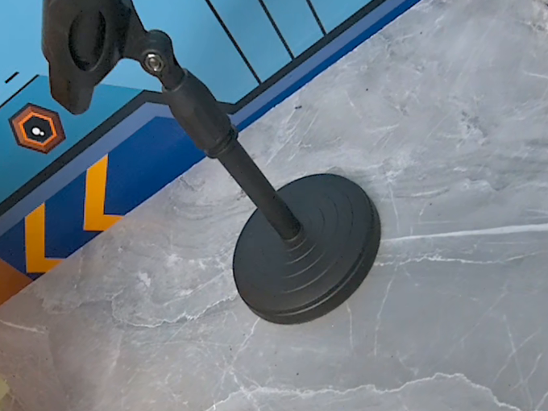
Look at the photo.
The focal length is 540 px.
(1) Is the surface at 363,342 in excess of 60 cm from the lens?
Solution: no
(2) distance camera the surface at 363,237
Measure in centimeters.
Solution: Looks like 36.3 cm.
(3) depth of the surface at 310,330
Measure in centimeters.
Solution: Roughly 35.6 cm.
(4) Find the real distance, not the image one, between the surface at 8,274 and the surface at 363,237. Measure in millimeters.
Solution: Just about 416 mm.
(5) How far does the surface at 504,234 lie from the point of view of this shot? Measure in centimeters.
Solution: Estimated at 32.5 cm.
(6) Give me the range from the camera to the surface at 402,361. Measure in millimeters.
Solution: 310 mm, roughly.
